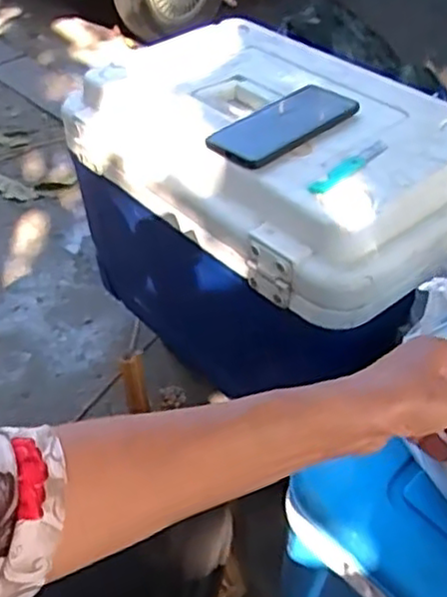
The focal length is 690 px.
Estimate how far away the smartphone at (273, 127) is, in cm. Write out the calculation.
Edges: (225, 156), (344, 96)
Actual span parallel to the image plane ≈ 13.5 cm
Span in the image = sqrt((344 - 225)^2 + (156 - 96)^2) = 133 px
Depth = focal length * actual span / span in the image = 690 * 13.5 / 133 = 70.0 cm
